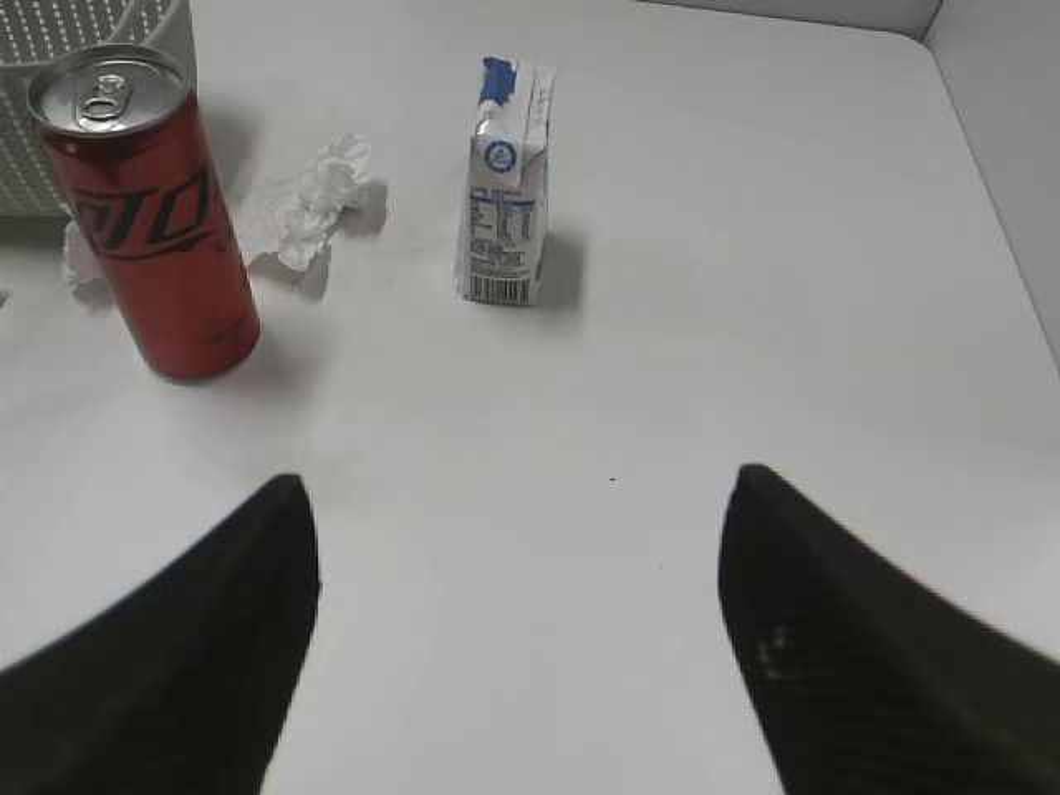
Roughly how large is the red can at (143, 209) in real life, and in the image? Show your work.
True size ≈ 14.2 cm
Edges: (97, 47), (192, 378)
Size in the image = √((192 - 97)² + (378 - 47)²) = 344 px
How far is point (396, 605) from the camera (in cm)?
31.9
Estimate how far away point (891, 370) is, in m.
0.418
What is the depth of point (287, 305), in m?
0.410
